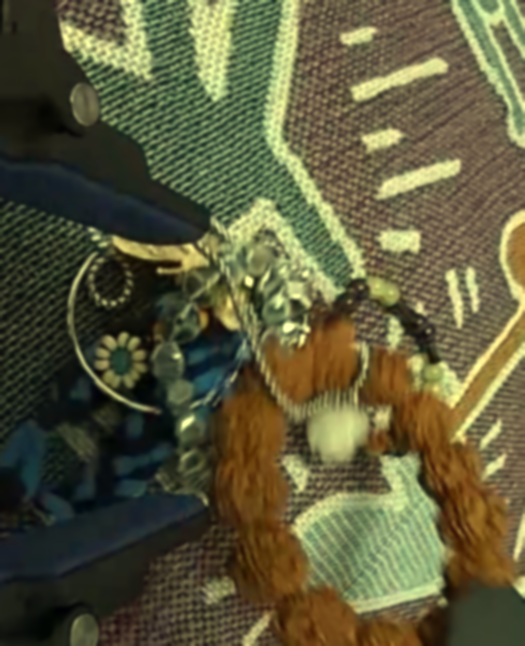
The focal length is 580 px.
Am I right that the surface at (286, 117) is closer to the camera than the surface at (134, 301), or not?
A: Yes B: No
B
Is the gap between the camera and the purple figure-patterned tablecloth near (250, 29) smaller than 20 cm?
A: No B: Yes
B
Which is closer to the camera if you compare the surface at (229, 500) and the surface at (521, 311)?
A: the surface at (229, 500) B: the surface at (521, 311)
A
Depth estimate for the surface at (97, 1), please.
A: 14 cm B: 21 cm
A
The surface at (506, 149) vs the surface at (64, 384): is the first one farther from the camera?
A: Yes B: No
A
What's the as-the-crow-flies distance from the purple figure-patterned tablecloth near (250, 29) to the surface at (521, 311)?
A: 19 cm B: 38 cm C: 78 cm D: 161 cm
A
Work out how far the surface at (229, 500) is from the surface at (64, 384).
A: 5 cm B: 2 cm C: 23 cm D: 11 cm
A
